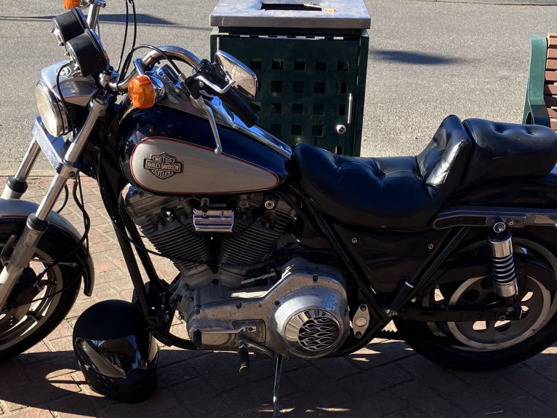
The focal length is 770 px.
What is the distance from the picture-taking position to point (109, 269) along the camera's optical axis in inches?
165

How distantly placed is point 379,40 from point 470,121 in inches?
260

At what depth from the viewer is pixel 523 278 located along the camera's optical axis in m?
3.23

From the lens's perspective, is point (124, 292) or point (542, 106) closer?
point (124, 292)

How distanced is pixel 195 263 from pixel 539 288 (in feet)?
4.71

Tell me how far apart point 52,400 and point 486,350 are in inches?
72.8

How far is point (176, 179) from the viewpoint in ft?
9.01

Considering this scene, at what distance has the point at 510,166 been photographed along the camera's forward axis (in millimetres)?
2999

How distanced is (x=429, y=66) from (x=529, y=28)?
274 cm

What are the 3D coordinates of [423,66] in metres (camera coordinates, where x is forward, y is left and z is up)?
(8.35, -1.57, 1.54)

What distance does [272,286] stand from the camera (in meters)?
3.01

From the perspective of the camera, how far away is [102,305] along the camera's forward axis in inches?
129

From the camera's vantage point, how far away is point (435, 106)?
7055 millimetres

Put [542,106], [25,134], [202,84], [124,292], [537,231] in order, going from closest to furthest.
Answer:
1. [202,84]
2. [537,231]
3. [124,292]
4. [542,106]
5. [25,134]

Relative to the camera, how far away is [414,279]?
10.2ft

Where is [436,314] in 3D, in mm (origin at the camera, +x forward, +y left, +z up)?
(3222, -650, -434)

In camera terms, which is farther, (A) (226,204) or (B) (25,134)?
(B) (25,134)

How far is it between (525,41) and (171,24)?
176 inches

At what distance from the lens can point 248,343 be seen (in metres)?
3.04

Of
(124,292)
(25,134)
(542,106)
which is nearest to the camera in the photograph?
(124,292)

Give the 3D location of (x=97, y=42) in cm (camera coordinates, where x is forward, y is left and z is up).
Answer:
(263, 63, 58)

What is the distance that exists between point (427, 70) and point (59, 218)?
19.1 feet

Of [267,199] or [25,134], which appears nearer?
[267,199]
